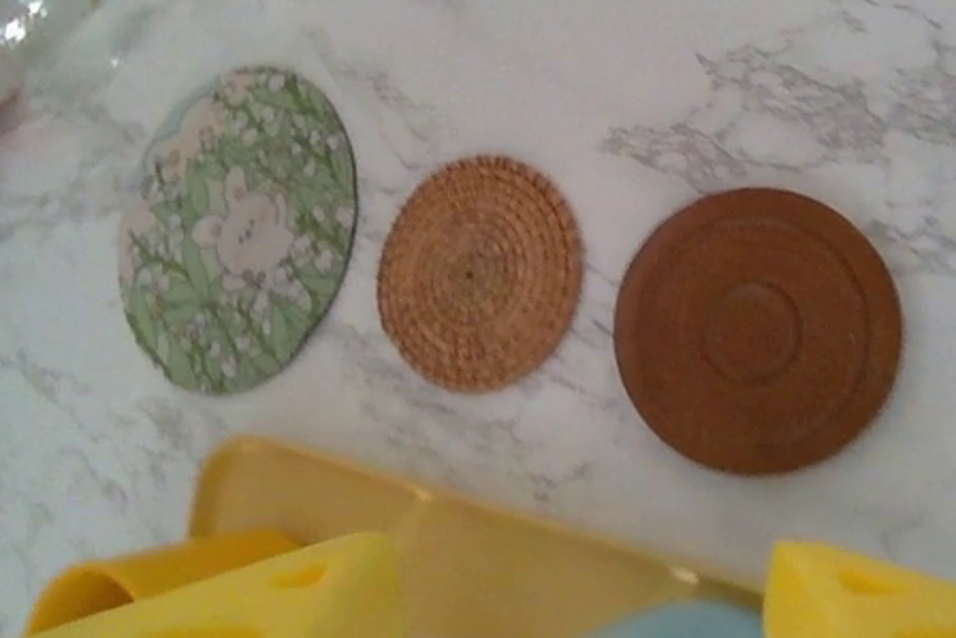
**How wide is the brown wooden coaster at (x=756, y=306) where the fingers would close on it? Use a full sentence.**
In reality, the brown wooden coaster at (x=756, y=306) is 4 inches wide.

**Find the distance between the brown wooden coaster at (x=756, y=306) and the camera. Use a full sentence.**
The photo places the brown wooden coaster at (x=756, y=306) at a depth of 13 inches.

